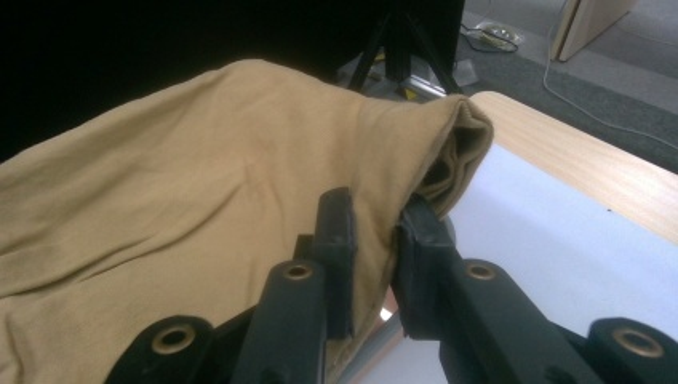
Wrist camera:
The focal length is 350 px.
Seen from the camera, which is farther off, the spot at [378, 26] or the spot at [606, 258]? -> spot at [378, 26]
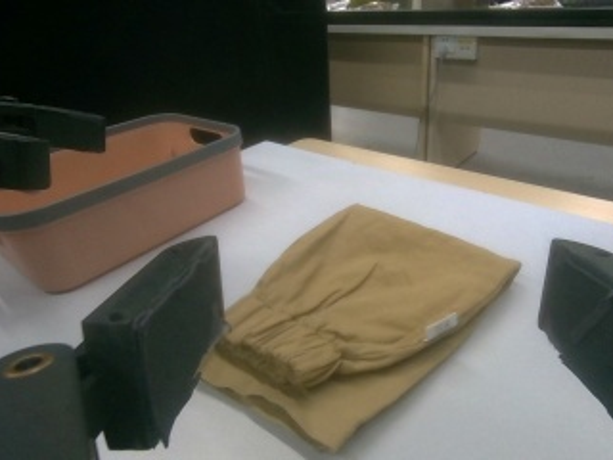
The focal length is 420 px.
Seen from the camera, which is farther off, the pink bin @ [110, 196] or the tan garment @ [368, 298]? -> pink bin
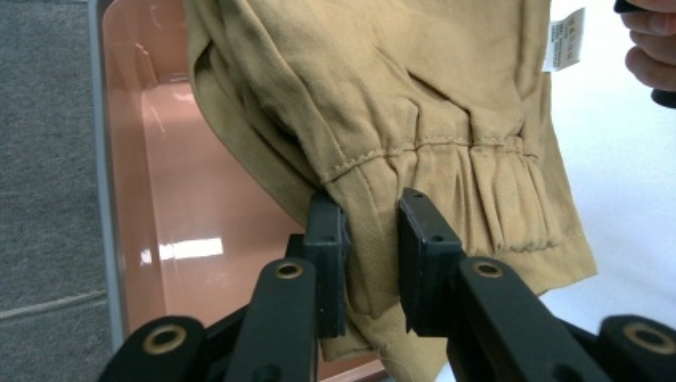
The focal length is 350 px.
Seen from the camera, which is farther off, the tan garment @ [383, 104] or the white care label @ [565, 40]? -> white care label
